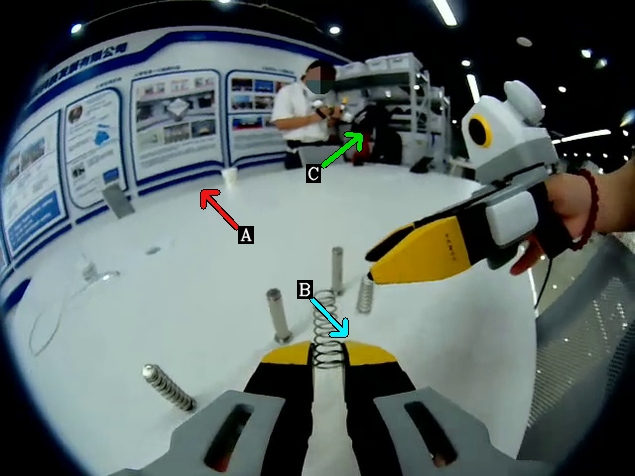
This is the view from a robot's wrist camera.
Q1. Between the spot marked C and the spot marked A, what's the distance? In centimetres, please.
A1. Roughly 196.7 cm

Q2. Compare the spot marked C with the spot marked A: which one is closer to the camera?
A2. The spot marked A

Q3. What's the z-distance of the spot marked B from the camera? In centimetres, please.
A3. Roughly 18.6 cm

